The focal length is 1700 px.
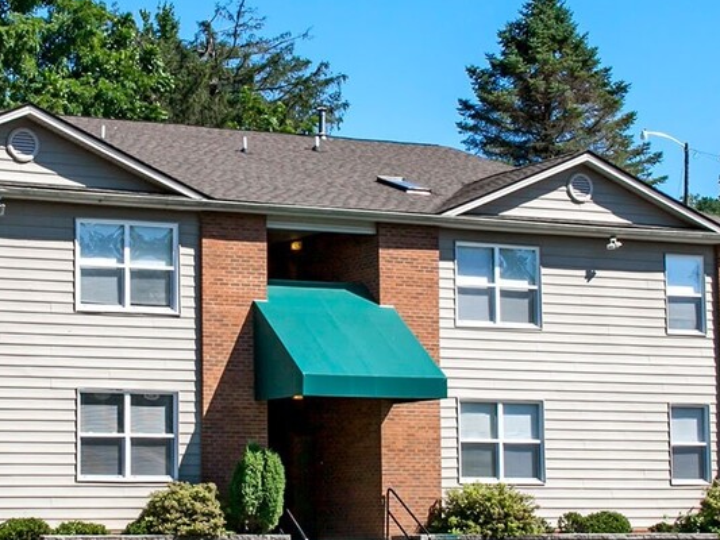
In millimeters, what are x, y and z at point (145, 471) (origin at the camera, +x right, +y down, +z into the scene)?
(-3428, 3225, 27020)

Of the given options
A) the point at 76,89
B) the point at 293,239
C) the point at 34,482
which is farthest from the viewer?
the point at 76,89

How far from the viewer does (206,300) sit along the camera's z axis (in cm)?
2787

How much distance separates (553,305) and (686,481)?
4.18 m

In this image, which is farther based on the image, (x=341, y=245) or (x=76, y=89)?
(x=76, y=89)

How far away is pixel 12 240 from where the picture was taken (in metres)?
26.6

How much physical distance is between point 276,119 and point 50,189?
116 ft

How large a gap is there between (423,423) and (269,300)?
134 inches

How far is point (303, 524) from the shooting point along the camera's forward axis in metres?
30.5

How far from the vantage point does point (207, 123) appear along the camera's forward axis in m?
60.4

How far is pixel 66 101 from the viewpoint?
46004 mm

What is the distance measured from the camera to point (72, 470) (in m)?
26.4

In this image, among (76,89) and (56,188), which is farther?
(76,89)

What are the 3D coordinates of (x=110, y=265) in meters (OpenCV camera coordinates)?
(-4.04, -0.08, 27.34)

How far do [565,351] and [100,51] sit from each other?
21878mm

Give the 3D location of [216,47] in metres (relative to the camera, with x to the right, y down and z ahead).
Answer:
(-5.86, -9.09, 69.47)

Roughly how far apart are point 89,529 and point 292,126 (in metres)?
39.6

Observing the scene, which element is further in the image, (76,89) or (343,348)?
(76,89)

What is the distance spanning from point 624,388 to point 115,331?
9737mm

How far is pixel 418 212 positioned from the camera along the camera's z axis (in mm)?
29560

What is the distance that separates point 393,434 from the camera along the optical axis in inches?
1134

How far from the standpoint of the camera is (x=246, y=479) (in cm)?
2636

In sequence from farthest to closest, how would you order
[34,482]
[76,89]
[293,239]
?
1. [76,89]
2. [293,239]
3. [34,482]
